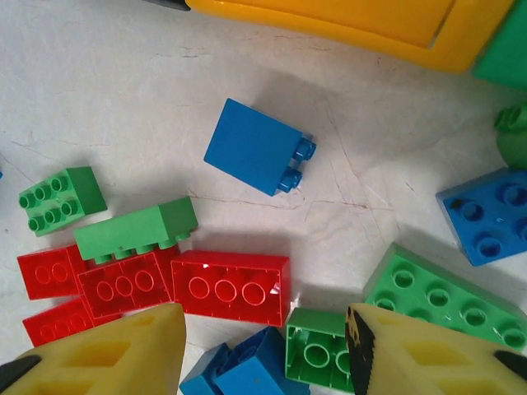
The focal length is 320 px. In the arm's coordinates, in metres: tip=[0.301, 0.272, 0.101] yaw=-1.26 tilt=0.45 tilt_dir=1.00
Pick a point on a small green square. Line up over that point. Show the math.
Small green square: at (317, 350)
Where the gripper would land: (311, 244)
Gap right in the image ~ 0.006 m
Gap up in the image ~ -0.052 m
Image right, in the arm's axes = (cos(yaw), sin(yaw)) = (cos(-1.26), sin(-1.26)) = (0.306, -0.952)
Image up, in the arm's axes = (-sin(yaw), cos(yaw)) = (0.952, 0.306)
Move = gap right * image right + gap up * image up = 0.006 * (0.306, -0.952) + (-0.052) * (0.952, 0.306) = (-0.048, -0.022) m
Target = tip + move = (0.301, 0.272) + (-0.048, -0.022) = (0.253, 0.250) m
Length of the move = sqrt((-0.048)**2 + (-0.022)**2) = 0.053 m
Already lined up (within 0.02 m)? 0.053 >= 0.02, so no
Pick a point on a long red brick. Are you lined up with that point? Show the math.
Long red brick: at (230, 283)
Where the gripper would land: (311, 244)
Gap right in the image ~ -0.039 m
Gap up in the image ~ -0.018 m
Image right, in the arm's axes = (cos(yaw), sin(yaw)) = (cos(-1.26), sin(-1.26)) = (0.306, -0.952)
Image up, in the arm's axes = (-sin(yaw), cos(yaw)) = (0.952, 0.306)
Move = gap right * image right + gap up * image up = -0.039 * (0.306, -0.952) + (-0.018) * (0.952, 0.306) = (-0.029, 0.032) m
Target = tip + move = (0.301, 0.272) + (-0.029, 0.032) = (0.272, 0.304) m
Length of the move = sqrt((-0.029)**2 + 0.032**2) = 0.043 m
Lined up (within 0.02 m)? 0.043 >= 0.02, so no
